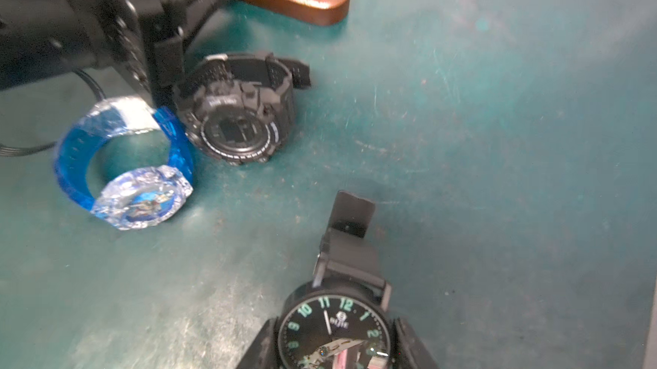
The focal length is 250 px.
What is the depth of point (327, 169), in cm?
18.2
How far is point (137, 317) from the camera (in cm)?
14.9
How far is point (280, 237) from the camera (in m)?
0.17
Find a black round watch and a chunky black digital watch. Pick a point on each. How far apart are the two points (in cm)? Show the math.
Black round watch: pixel (333, 348), depth: about 9.7 cm
Chunky black digital watch: pixel (237, 126), depth: about 14.5 cm
Difference in the image plane: about 10.6 cm
Depth difference = 14.5 - 9.7 = 4.8 cm
Straight-line distance = sqrt(difference in the image plane^2 + depth difference^2) = sqrt(10.6^2 + 4.8^2) = 11.6 cm
